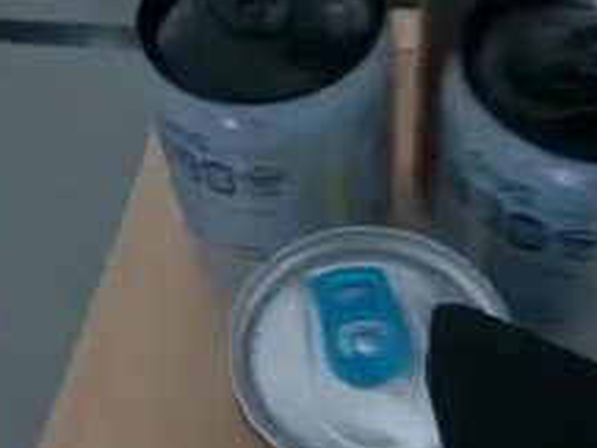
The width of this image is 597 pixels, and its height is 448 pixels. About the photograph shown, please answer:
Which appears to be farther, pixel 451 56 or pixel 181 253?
pixel 181 253

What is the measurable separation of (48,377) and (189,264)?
3.711ft

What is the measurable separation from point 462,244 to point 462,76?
0.042 metres

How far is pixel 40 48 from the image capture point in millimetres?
1820

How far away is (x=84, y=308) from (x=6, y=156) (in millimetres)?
394

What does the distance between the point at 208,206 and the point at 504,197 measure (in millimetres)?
65

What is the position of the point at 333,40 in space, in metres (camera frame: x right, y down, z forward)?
(0.006, -0.037, 0.185)

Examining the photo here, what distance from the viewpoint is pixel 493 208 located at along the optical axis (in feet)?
0.612

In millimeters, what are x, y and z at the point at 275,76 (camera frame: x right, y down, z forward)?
(-5, -30, 180)

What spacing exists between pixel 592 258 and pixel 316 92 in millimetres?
63

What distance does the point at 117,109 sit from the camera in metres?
1.699

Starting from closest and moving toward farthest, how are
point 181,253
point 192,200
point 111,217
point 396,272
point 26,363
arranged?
point 396,272 < point 192,200 < point 181,253 < point 26,363 < point 111,217

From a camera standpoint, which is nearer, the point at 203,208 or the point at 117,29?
the point at 203,208

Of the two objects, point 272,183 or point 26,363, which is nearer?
point 272,183

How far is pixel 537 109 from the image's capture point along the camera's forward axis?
0.566 feet

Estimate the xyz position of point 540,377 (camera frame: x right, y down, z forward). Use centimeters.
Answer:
(2.2, 1.4, 8.9)

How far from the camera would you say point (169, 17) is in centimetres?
19.3

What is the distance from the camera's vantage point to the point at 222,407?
30.5 centimetres

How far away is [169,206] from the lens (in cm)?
35.6

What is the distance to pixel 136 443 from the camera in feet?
0.981

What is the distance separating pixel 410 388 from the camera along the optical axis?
16.4 cm

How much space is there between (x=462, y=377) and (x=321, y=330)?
0.228ft

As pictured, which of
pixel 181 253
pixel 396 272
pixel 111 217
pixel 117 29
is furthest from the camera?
pixel 117 29
